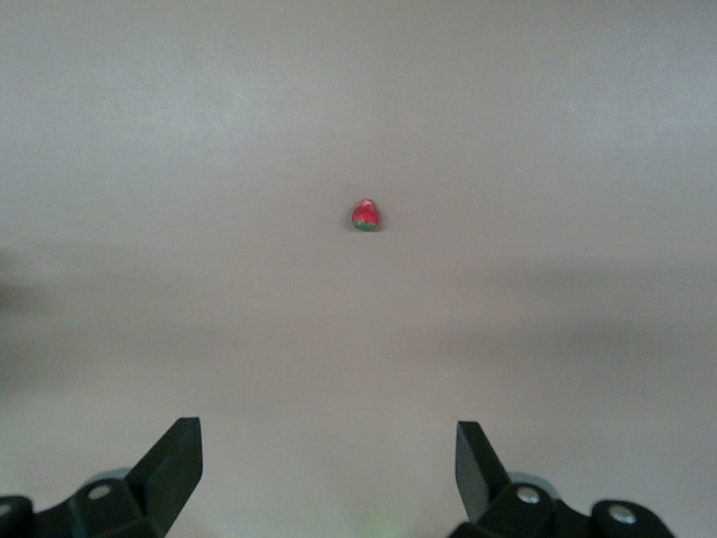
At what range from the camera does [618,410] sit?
0.557 metres

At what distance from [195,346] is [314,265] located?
197mm

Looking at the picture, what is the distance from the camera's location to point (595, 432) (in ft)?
1.858

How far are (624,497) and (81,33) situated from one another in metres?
0.898

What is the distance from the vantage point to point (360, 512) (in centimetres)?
61.8

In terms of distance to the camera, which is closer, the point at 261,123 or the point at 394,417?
the point at 261,123

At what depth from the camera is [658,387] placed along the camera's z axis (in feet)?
1.793

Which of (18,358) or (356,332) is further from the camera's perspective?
(18,358)

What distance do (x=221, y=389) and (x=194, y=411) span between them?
5.4 centimetres

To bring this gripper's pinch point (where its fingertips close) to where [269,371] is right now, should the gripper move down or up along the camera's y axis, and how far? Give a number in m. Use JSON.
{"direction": "down", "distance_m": 0.074}

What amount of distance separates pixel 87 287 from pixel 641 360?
714mm

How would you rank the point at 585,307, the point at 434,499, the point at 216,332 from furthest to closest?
the point at 434,499, the point at 216,332, the point at 585,307

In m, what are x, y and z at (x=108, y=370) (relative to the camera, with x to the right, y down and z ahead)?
(-0.345, 0.136, 0.587)

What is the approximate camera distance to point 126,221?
0.537m

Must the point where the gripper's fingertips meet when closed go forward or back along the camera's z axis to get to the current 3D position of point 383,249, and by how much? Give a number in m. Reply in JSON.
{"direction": "forward", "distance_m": 0.363}

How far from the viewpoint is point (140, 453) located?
0.615 metres

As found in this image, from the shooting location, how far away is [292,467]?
60.6cm

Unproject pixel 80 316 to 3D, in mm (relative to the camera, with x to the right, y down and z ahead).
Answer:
(-373, 61, 571)

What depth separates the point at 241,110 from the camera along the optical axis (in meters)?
0.499

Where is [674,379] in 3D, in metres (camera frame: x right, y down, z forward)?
(0.397, 0.137, 0.543)

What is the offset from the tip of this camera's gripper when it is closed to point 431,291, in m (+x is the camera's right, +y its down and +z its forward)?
(0.098, -0.034, 0.371)

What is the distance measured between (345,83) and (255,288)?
0.267 metres

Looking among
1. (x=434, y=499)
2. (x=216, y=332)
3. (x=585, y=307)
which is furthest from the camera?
(x=434, y=499)

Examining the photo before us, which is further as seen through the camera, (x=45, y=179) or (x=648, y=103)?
(x=45, y=179)

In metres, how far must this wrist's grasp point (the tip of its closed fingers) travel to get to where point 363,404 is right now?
0.429

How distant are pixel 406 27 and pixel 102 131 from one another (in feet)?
1.227

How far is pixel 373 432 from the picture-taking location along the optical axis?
0.585 m
